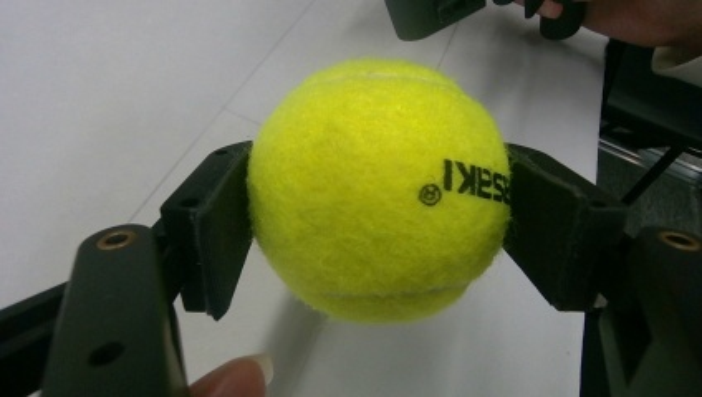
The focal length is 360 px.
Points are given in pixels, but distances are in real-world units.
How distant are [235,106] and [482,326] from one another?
161 mm

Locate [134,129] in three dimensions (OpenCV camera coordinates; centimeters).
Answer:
(-10.4, -3.3, 17.2)

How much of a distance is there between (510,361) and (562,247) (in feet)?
0.320

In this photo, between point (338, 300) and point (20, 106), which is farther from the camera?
point (20, 106)

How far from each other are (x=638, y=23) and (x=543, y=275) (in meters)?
0.211

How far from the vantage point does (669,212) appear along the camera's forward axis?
1048 millimetres

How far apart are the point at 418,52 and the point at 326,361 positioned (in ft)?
0.629

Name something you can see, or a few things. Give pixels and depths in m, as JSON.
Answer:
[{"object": "felt tennis ball", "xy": [379, 189], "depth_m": 0.066}]

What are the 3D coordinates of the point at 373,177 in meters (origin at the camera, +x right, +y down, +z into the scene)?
(0.004, -0.004, 0.065)

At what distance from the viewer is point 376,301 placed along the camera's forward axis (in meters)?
0.075

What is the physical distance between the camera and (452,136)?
69 mm

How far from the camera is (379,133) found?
66 millimetres

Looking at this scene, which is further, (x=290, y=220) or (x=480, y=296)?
(x=480, y=296)

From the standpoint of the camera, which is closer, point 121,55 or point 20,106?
point 20,106

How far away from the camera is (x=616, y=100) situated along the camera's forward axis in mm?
586

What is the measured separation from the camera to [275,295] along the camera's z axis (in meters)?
0.148

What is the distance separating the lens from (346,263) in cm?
7.0

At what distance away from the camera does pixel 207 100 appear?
7.37 inches
